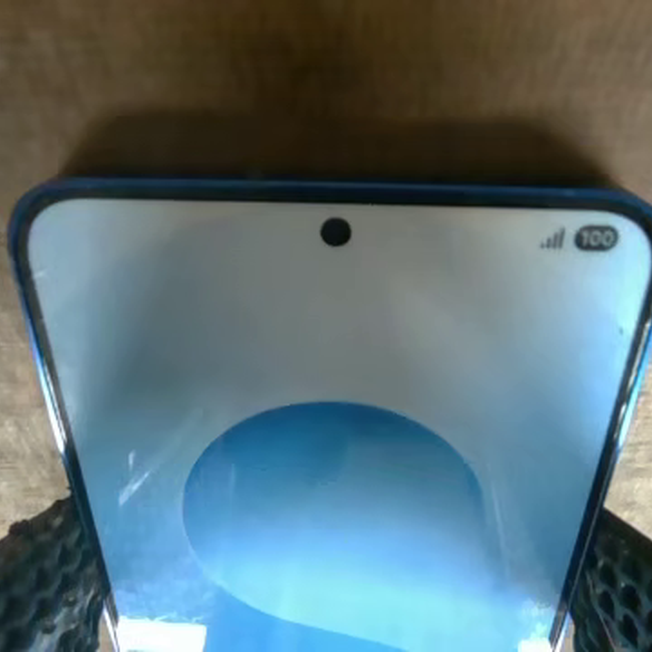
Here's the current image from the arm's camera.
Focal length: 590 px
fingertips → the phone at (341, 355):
4.0 cm
